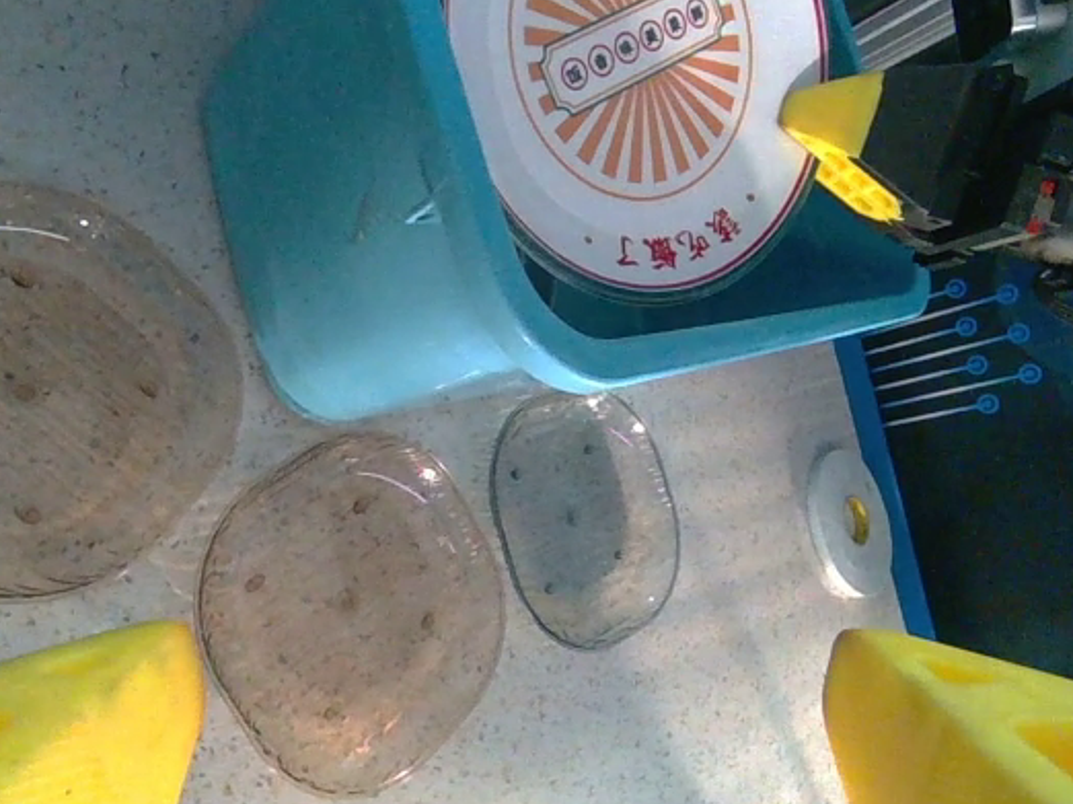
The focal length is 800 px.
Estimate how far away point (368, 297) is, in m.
0.28
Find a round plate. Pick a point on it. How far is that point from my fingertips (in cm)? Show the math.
Where the fingertips would meet: at (510, 671), depth ≈ 9.3 cm
Round plate: at (40, 377), depth ≈ 30.3 cm
Ahead = object depth - fingertip depth = 30.3 - 9.3 = 21.0 cm
Right of the fingertips ≈ -17.7 cm
Down from the fingertips ≈ -3.4 cm
Total distance = sqrt(ahead^2 + right^2 + down^2) = sqrt(21.0^2 + (-17.7)^2 + (-3.4)^2) = 27.7 cm
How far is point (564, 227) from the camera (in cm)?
28.7
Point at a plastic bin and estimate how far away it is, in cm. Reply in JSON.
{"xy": [391, 297], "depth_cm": 27.4}
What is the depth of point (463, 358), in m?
0.27
